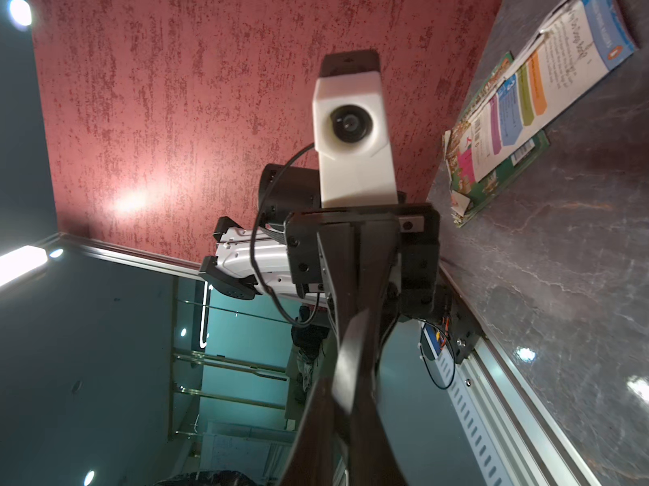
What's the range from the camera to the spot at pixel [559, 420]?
25.6 centimeters.
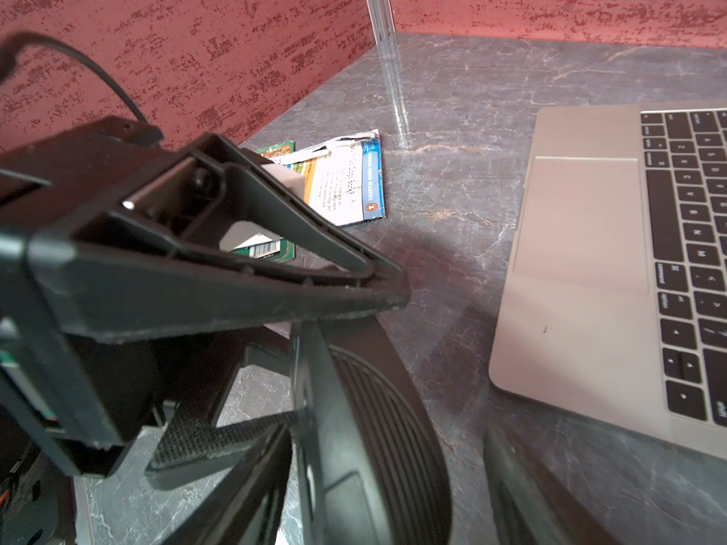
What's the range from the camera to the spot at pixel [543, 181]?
27.2 centimeters.
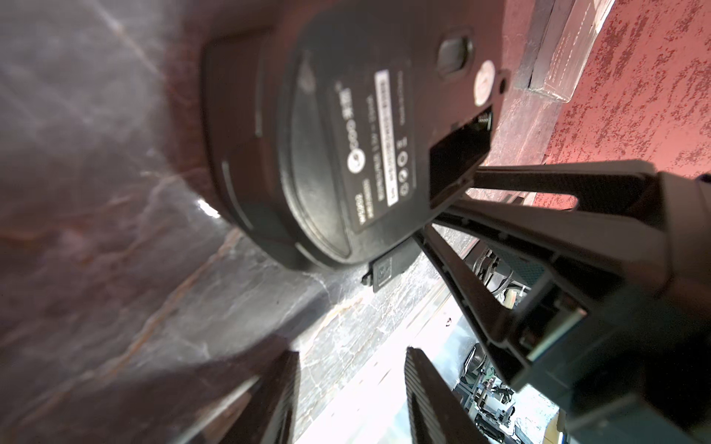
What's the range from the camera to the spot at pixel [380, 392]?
19.5 centimeters.
